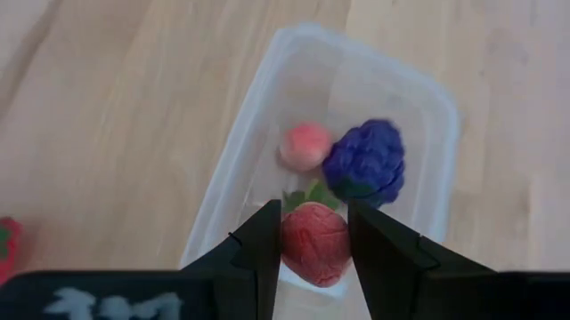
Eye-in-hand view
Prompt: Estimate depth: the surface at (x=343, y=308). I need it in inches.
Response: I'd estimate 7.4 inches.

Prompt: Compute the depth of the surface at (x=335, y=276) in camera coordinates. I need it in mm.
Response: Estimated at 97 millimetres.

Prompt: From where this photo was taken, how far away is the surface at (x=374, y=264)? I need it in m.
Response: 0.079 metres, roughly.

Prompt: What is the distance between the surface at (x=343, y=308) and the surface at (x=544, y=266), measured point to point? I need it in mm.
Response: Approximately 176 millimetres.

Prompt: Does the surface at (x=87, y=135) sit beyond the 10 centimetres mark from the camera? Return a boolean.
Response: True

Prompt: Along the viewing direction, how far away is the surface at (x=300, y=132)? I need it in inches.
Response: It's about 6.9 inches away.

